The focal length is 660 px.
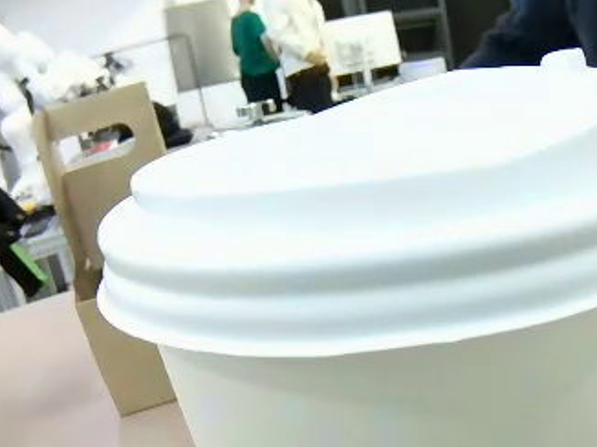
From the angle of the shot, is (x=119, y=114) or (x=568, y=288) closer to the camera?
(x=568, y=288)

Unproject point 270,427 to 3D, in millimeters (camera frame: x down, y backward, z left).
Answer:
(23, -73, 4)

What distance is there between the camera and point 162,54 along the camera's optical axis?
5869mm

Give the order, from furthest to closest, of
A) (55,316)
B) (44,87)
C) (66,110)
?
(44,87), (55,316), (66,110)

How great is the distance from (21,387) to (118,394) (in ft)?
0.514

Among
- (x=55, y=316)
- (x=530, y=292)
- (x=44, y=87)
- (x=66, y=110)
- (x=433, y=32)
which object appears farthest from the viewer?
(x=433, y=32)

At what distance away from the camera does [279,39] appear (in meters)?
4.092

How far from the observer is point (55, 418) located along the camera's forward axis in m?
0.483

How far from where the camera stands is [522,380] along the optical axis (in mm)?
64

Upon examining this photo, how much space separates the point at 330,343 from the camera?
0.063m

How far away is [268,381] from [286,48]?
4.214m

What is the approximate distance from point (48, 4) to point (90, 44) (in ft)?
1.921

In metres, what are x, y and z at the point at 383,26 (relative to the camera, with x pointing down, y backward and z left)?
(-1.544, -5.033, -0.626)

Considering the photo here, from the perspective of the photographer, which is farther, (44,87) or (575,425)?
(44,87)

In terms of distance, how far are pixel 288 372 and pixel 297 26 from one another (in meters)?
4.190

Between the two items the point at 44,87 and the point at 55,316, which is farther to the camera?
the point at 44,87

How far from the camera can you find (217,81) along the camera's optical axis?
5850mm

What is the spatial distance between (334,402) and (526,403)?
20 mm

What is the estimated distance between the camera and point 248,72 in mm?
4480

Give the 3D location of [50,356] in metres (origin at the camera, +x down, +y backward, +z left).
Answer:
(0.123, -0.617, 0.247)

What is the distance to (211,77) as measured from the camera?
583.9cm

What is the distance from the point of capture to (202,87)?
228.23 inches

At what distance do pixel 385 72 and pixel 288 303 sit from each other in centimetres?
538.2
